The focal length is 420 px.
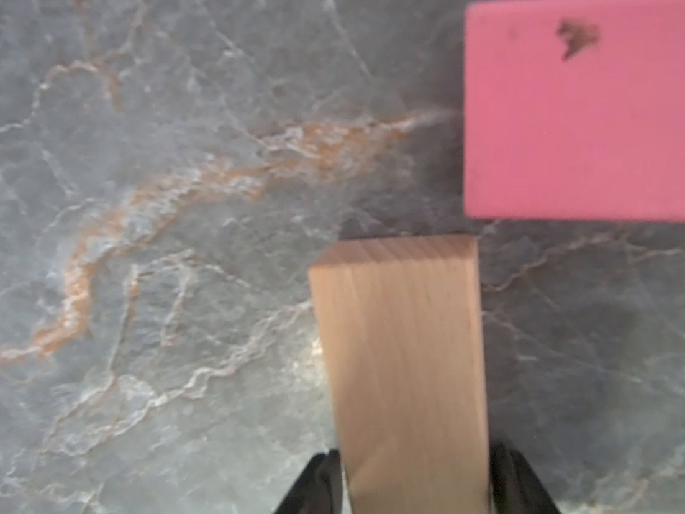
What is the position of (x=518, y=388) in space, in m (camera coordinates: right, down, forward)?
(0.038, 0.026, 0.084)

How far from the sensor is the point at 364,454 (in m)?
0.084

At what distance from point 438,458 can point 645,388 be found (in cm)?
4.4

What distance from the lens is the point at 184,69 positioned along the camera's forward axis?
0.281 feet

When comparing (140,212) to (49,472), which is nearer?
(140,212)

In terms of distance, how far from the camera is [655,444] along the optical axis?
79 millimetres

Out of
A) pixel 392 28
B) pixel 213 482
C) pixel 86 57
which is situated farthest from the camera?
pixel 213 482

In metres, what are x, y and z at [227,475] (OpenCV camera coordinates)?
(-0.029, 0.054, 0.119)

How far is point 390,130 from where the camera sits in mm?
77

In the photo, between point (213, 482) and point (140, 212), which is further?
point (213, 482)

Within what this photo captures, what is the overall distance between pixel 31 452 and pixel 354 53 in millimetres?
142

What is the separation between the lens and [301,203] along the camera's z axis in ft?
0.286

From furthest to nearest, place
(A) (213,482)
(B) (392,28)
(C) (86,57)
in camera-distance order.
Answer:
(A) (213,482) > (C) (86,57) > (B) (392,28)

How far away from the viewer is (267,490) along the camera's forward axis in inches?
4.60

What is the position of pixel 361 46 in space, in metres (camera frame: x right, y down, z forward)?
(0.004, -0.035, 0.074)

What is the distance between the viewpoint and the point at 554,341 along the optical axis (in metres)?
0.079

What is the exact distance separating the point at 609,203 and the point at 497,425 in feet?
0.177

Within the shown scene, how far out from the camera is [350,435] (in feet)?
0.273

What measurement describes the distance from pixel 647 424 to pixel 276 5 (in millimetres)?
105

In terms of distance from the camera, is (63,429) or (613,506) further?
(63,429)

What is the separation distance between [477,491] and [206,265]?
0.072 m

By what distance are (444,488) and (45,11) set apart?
117mm

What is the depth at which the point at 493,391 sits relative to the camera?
0.086m
